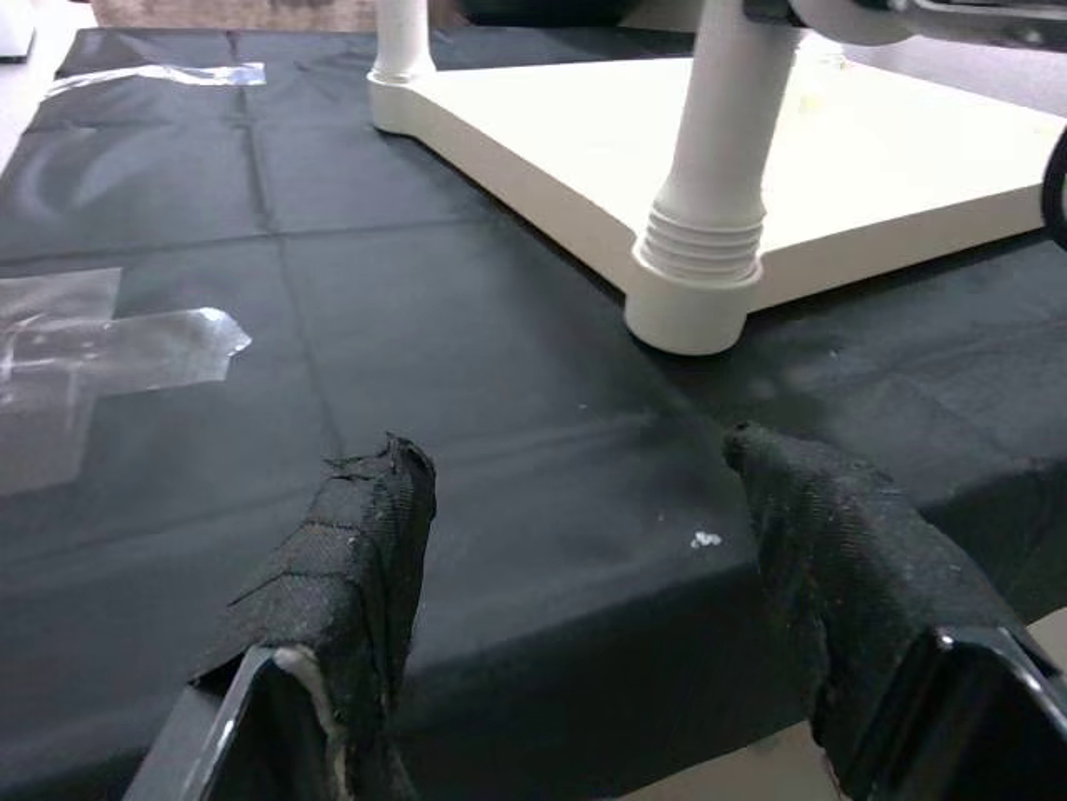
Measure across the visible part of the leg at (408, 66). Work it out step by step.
True size ≈ 4.4 cm
Endpoints: (374, 66), (434, 66)
Apparent size = 434 − 374 = 60 px
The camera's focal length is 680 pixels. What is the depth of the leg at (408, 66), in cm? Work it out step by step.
Distance from the camera = focal length × true size ÷ apparent size = 680 × 4.4 ÷ 60 = 49.9 cm
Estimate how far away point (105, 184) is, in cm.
40.7
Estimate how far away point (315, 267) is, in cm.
34.4
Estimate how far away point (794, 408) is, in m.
0.279
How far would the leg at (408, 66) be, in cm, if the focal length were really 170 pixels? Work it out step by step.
Distance from the camera = focal length × true size ÷ apparent size = 170 × 4.4 ÷ 60 = 12.5 cm
